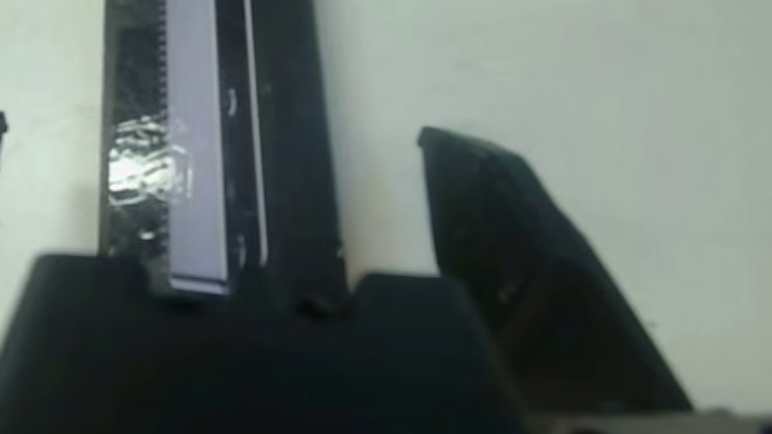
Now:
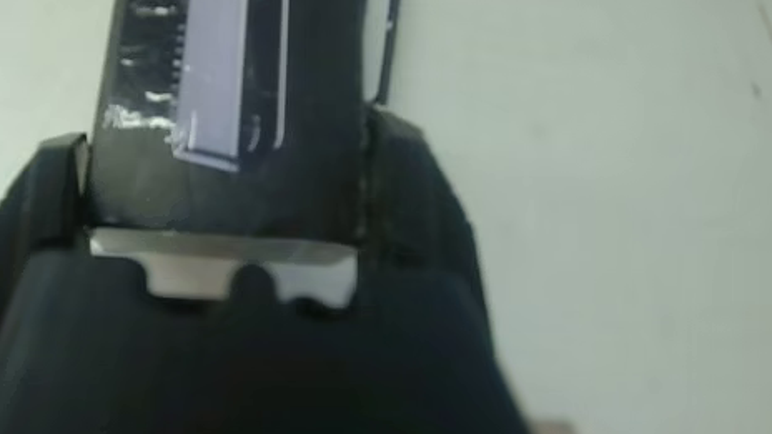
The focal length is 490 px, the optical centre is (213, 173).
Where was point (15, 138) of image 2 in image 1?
[9, 8]
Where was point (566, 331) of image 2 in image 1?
[550, 32]
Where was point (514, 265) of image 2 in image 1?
out of view
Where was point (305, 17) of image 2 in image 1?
moved
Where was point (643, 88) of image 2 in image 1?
out of view
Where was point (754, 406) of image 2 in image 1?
[748, 54]
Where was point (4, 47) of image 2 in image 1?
out of view
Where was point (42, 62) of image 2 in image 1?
out of view
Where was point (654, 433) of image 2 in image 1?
[649, 96]
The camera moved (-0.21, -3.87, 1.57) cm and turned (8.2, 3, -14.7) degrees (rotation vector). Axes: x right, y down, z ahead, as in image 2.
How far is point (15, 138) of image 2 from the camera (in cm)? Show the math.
Match in image 1: (9, 8)
Lens distortion: small
With the camera's turn undone = (9, 8) rotated by (-8.2, -3, 14.7) degrees = (27, 32)
Shift in y = 32 - 138 = -106 px
Pixels from centre = 32 - 173 = -141 px
Depth = (focal length * move down - pixels from centre * move ahead) / shift = (490 * (-3.87) - (-141) * 1.57) / (-106) = (-1896.3 - (-221.37)) / (-106) = -1674.93 / (-106) = 15.8 cm
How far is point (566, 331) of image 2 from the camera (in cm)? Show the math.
Match in image 1: (550, 32)
Lens distortion: small
With the camera's turn undone = (550, 32) rotated by (-8.2, -3, 14.7) degrees = (523, 189)
Shift in y = 189 - 331 = -142 px
Pixels from centre = 189 - 173 = 16 px
Depth = (focal length * move down - pixels from centre * move ahead) / shift = (490 * (-3.87) - 16 * 1.57) / (-142) = (-1896.3 - 25.12) / (-142) = -1921.42 / (-142) = 13.5 cm
